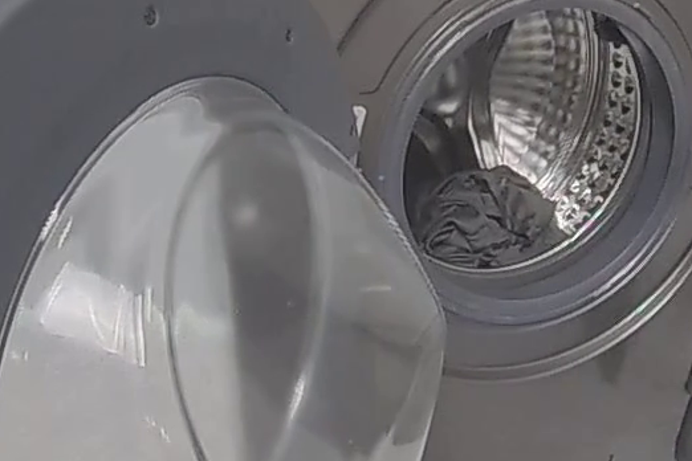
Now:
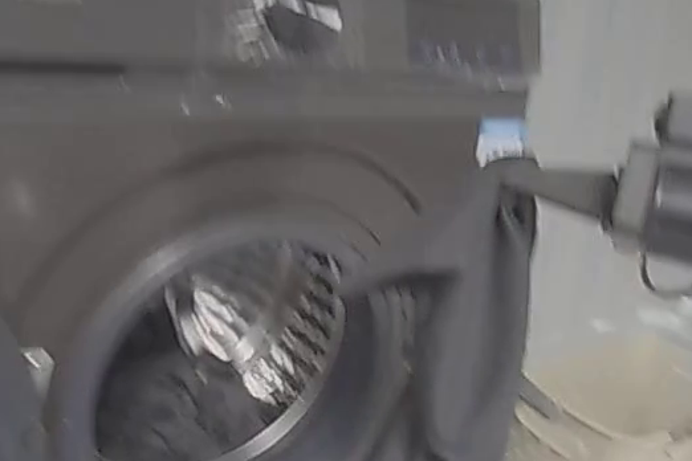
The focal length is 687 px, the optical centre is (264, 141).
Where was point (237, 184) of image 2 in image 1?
out of view
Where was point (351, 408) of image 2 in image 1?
[655, 213]
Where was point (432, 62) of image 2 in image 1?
out of view
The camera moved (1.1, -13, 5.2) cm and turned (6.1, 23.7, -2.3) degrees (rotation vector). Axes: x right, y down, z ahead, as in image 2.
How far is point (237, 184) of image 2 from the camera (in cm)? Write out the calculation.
Same point in image 1: out of view, so can't triangulate
Depth ≈ 53.7 cm
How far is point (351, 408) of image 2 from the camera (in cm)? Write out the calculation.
Same point in image 1: (655, 213)
Lens distortion: too large to triangulate
Depth ≈ 68.2 cm
